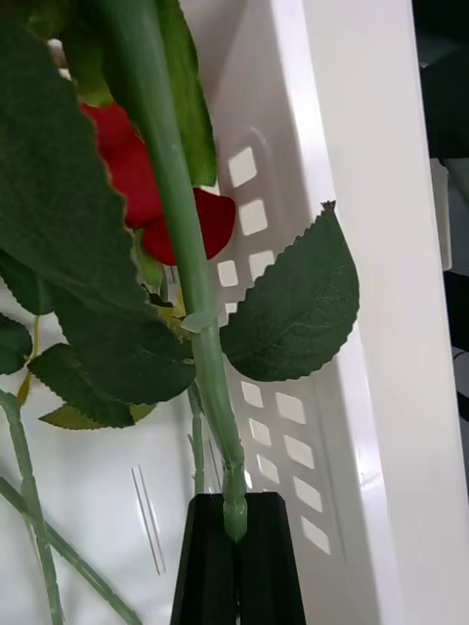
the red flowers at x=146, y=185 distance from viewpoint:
16.9cm.
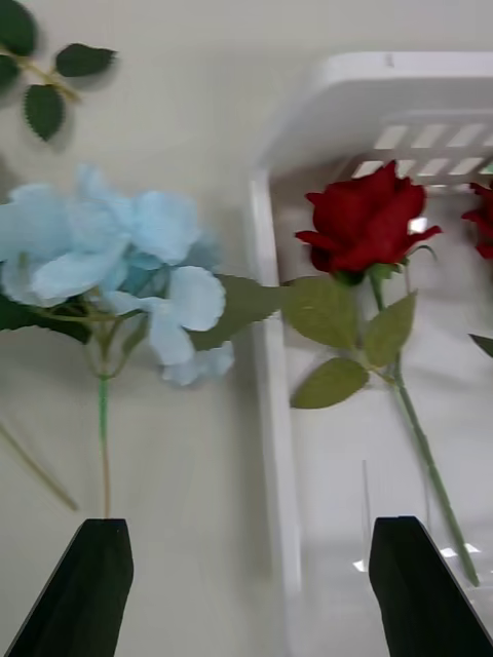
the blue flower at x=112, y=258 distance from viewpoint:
18.6cm.
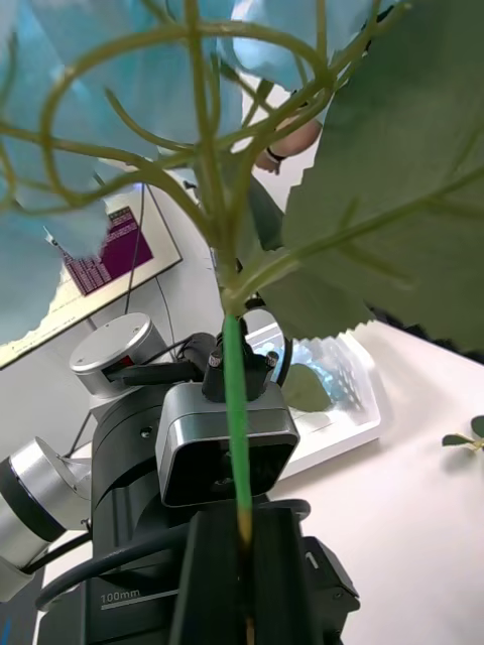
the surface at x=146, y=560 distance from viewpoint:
14.6cm.
